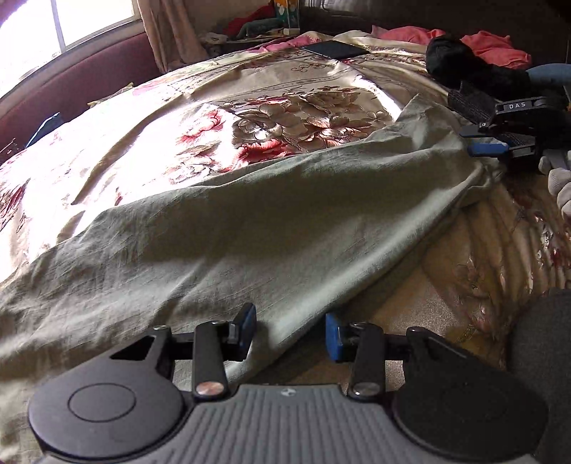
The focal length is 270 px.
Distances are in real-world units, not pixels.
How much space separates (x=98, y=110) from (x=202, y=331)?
3.152 ft

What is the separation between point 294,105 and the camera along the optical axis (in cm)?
38.2

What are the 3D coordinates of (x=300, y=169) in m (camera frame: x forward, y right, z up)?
(0.209, 0.011, 0.064)

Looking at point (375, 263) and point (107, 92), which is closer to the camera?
point (375, 263)

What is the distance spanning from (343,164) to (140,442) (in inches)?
8.78

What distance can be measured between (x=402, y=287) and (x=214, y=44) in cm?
199.7

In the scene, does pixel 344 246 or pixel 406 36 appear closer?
pixel 344 246

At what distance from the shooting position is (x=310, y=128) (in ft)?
1.093

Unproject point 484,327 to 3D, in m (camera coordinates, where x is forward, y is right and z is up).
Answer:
(0.147, 0.143, -0.058)

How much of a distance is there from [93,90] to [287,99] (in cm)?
179.6

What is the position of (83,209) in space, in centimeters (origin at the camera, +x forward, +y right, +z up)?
(28.0, -27.5, 5.2)

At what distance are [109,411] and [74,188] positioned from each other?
423mm

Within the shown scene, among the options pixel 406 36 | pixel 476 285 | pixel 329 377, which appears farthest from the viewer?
pixel 406 36

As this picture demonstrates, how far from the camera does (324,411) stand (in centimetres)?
5.3

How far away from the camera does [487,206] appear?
0.224m

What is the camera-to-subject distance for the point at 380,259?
172 mm

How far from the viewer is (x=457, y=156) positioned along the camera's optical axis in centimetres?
24.3

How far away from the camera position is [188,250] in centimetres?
19.5

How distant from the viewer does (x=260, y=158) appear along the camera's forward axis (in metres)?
0.284

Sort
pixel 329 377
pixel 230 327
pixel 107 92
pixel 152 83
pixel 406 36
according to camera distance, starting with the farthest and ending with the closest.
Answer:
pixel 107 92
pixel 152 83
pixel 406 36
pixel 329 377
pixel 230 327

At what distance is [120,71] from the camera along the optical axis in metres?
1.283

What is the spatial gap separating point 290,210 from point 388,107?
0.927 ft

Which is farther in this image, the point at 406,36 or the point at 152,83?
the point at 152,83
